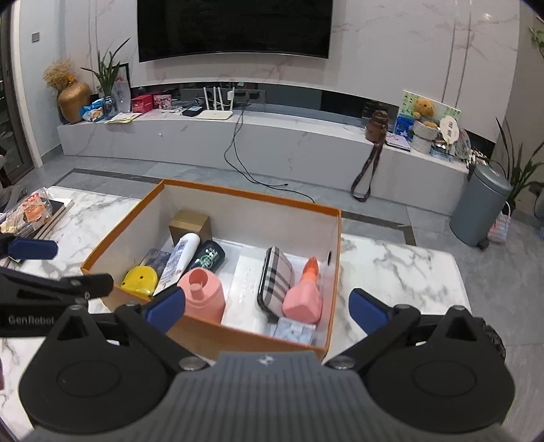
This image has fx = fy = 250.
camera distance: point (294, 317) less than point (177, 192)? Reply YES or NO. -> YES
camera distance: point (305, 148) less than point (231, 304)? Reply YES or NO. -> NO
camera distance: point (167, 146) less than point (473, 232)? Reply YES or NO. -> NO
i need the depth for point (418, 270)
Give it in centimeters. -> 41.3 cm or so.
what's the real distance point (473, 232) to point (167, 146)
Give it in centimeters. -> They're about 183.1 cm apart.
